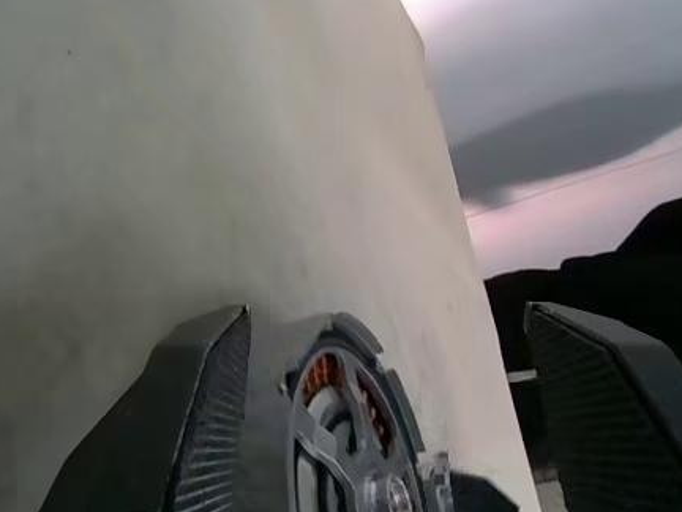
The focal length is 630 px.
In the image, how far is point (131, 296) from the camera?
4.46 inches

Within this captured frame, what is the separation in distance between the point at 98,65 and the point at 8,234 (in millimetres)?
50

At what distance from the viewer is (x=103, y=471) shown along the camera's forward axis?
0.06 m

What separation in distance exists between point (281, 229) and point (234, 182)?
1.05 inches

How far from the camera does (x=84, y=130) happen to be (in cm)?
11.6

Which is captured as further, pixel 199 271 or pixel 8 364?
pixel 199 271

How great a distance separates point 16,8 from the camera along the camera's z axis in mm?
109

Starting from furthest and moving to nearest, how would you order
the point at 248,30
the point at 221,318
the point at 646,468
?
the point at 248,30
the point at 221,318
the point at 646,468

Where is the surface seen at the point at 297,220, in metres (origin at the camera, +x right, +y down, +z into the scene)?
(-0.015, -0.012, 0.203)

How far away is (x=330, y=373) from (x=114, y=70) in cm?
8.2

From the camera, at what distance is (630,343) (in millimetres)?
80

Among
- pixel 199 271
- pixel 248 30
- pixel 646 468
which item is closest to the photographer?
pixel 646 468

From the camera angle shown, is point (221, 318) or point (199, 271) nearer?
point (221, 318)

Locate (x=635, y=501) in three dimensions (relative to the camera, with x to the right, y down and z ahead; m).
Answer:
(0.033, 0.028, 0.070)

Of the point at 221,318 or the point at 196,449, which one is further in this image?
the point at 221,318

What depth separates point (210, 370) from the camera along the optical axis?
0.08m

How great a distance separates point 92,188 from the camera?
0.11 metres

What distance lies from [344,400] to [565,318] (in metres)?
0.06

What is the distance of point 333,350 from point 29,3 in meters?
0.09

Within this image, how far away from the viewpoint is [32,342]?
9.0cm

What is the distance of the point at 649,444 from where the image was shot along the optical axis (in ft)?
0.22

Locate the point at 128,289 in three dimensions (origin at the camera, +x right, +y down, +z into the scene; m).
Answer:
(-0.040, 0.006, 0.114)

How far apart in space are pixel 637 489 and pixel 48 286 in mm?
87
